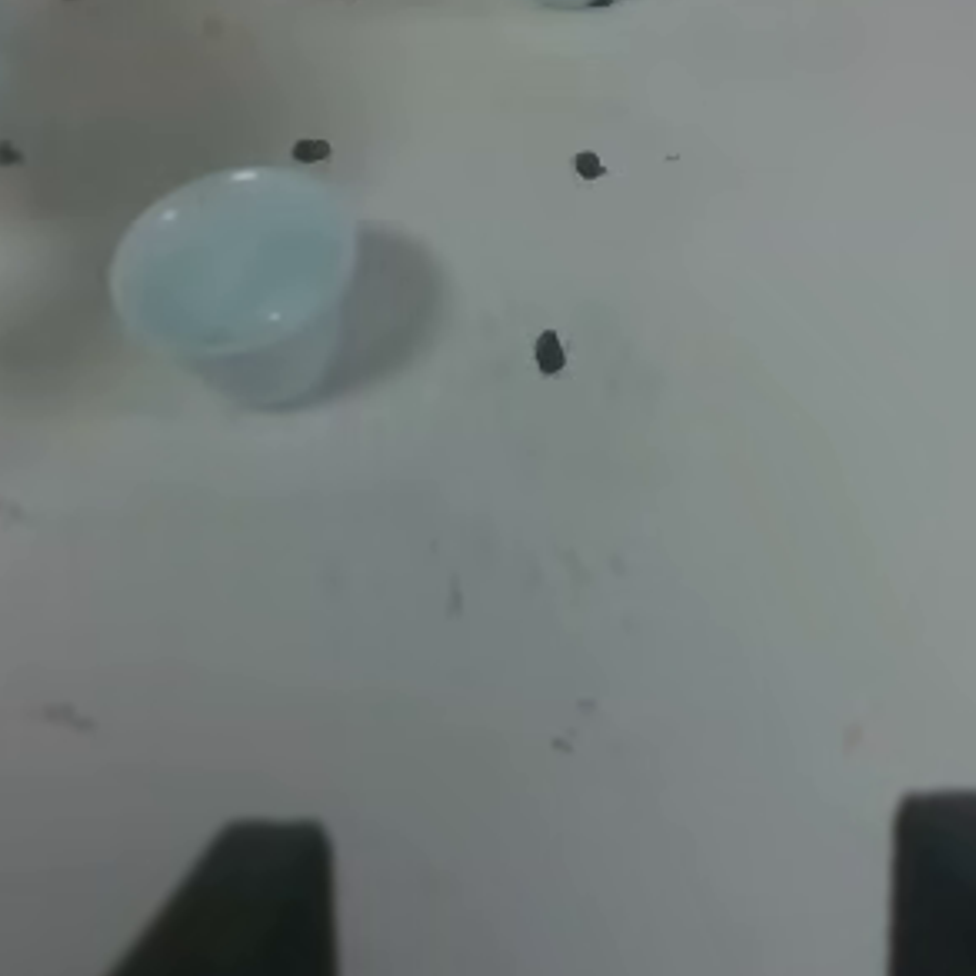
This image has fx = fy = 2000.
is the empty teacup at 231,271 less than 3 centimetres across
No.
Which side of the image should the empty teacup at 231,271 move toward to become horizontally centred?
Right.
